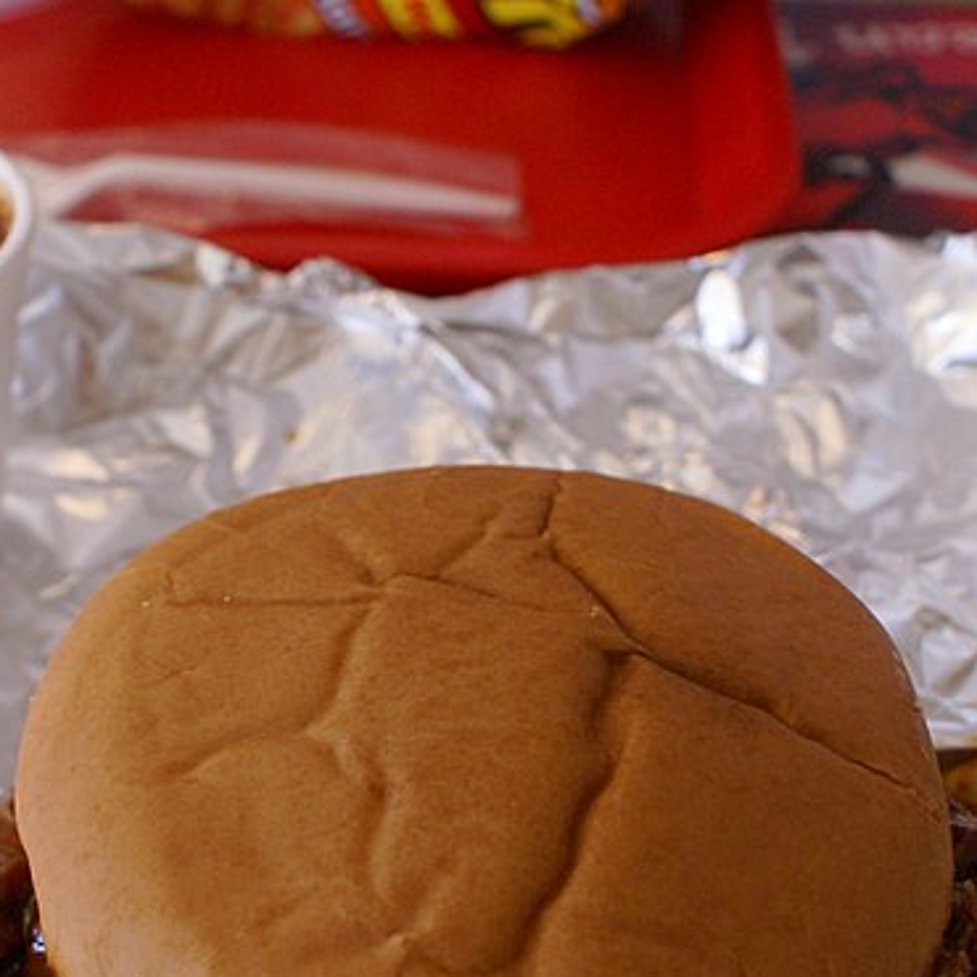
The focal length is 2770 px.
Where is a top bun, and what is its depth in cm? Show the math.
Location: (492, 825)
Opposite edges: (25, 761), (943, 880)
Size in the image = √((943 − 25)² + (880 − 761)²) = 926 px
True size ≈ 11.0 cm
Distance from the camera = focal length × true size ÷ size in the image = 2770 × 11.0 ÷ 926 = 32.9 cm
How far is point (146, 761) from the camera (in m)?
0.34
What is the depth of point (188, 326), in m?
0.49
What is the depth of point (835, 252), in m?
0.48
